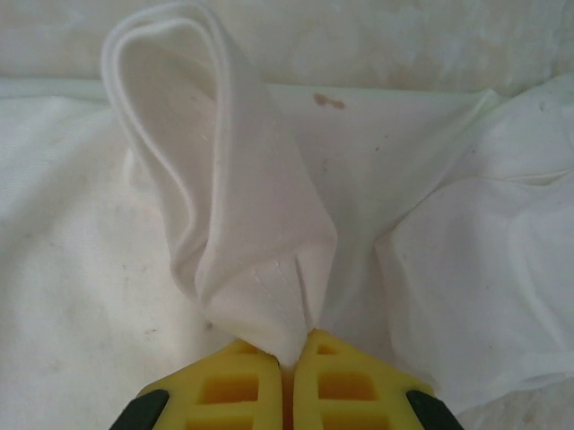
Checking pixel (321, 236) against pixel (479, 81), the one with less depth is pixel (321, 236).
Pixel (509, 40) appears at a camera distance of 20.5 centimeters.
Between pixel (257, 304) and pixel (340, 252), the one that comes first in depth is pixel (257, 304).
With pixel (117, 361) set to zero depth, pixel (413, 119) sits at 3.8 centimeters.
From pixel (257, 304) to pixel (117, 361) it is 9.3 centimeters.
